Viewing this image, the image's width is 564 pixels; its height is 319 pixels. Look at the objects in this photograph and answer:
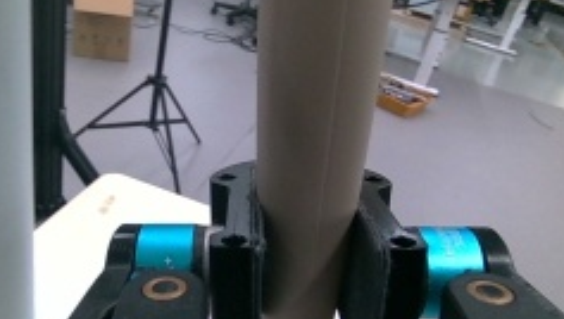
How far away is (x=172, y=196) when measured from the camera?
69.6 centimetres

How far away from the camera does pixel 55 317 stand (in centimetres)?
45.6

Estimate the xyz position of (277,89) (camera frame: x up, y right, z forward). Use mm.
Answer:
(11, -1, 80)

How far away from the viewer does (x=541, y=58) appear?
4.961 m

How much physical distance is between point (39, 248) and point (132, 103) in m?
1.521

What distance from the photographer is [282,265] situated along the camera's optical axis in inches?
3.64

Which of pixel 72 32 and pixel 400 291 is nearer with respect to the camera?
pixel 400 291

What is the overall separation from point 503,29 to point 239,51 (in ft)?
9.237

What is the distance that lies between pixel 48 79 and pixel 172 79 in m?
1.328

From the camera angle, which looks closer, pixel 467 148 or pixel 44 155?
pixel 44 155

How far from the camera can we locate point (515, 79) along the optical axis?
4094mm

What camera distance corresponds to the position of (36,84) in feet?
4.093

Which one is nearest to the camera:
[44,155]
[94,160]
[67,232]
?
[67,232]

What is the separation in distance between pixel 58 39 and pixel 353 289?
51.58 inches

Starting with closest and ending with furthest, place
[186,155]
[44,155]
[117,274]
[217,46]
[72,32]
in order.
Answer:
[117,274] < [44,155] < [186,155] < [72,32] < [217,46]

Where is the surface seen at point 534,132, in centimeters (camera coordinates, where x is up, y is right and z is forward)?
(15.8, 148.2, 316.6)

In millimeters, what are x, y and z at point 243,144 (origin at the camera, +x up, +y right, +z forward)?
(63, -163, 2162)

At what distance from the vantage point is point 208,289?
7.8 cm

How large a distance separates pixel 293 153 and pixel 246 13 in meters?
3.738

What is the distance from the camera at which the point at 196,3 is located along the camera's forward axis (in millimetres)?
3854

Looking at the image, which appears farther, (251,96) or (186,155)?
(251,96)

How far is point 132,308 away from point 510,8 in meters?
5.251

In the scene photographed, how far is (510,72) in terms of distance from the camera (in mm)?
4261
